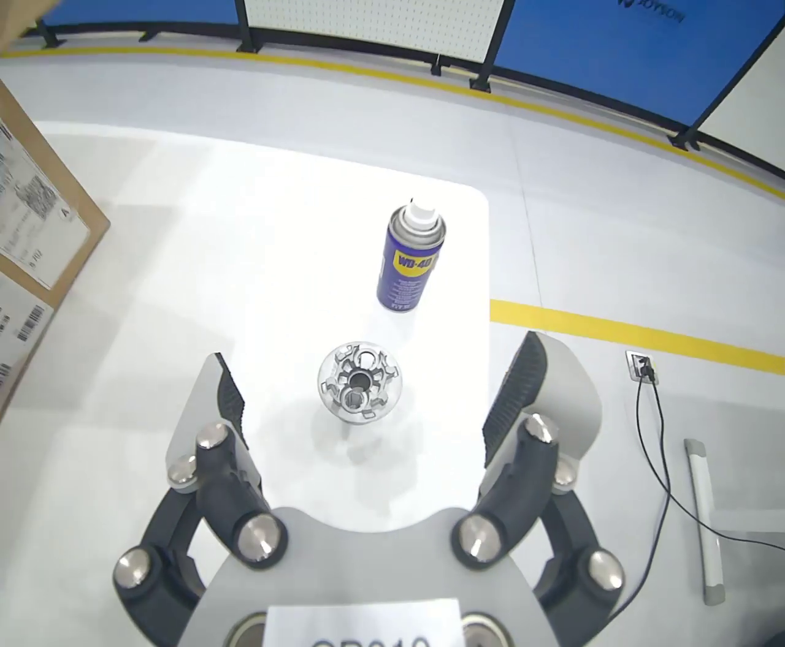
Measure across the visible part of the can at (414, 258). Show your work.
Physical size ~ 4.3 cm
Edge pixels: (384, 248), (434, 265)
Size in pixels = sqrt((434 - 384)**2 + (265 - 248)**2) = 53 px
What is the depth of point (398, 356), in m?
0.270
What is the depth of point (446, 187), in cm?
37.4
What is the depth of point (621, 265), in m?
1.263
